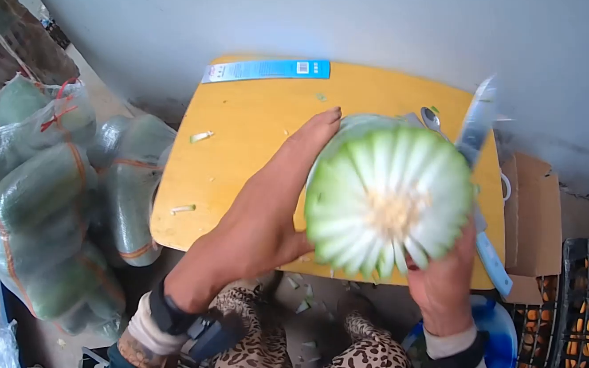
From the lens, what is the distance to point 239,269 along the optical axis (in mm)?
204

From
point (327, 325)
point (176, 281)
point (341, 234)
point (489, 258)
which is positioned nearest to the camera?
point (341, 234)

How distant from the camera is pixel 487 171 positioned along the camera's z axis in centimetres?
40.1

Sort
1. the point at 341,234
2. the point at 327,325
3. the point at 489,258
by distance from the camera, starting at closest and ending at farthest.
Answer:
the point at 341,234 → the point at 489,258 → the point at 327,325

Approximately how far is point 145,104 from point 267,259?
2.502 ft

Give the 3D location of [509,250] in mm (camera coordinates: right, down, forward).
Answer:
(435, 125, 413)

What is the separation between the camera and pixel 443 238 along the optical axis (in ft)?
0.56

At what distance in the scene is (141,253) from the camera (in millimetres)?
497

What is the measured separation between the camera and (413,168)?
15.3cm

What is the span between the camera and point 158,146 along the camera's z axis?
0.56 m

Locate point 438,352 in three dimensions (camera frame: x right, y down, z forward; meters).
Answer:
(0.153, 0.177, 0.219)

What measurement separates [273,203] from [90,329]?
2.382 feet

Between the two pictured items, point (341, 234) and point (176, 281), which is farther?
point (176, 281)

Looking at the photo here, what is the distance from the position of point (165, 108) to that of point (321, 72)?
0.52 m

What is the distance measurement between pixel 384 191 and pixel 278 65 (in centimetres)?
41.9

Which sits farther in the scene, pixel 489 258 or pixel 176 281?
pixel 489 258

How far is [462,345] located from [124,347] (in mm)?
357

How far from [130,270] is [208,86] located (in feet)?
1.52

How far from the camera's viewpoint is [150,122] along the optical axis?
1.932ft

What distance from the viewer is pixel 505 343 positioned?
44.5 centimetres

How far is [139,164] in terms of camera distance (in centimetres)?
50.7

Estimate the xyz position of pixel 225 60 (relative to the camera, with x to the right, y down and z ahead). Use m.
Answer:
(-0.145, -0.262, 0.519)
